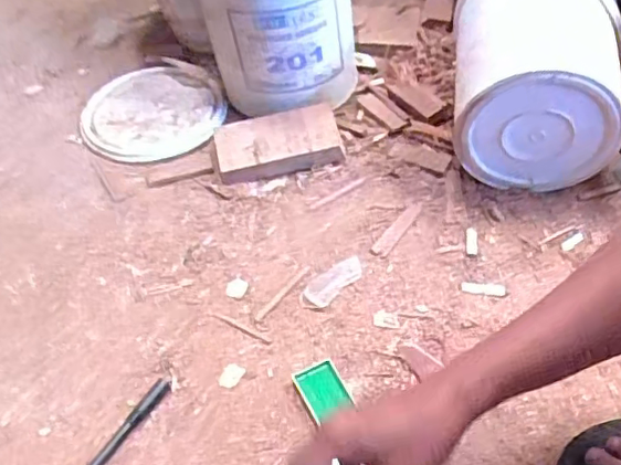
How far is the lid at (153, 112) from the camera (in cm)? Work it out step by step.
Opposite edges: (81, 138), (223, 91)
Physical size ~ 18.6 cm
Apparent size = sqrt((223 - 81)**2 + (138 - 91)**2) = 150 px
Focal length ~ 640 px
Distance = focal length * physical size / apparent size = 640 * 18.6 / 150 = 79.4 cm
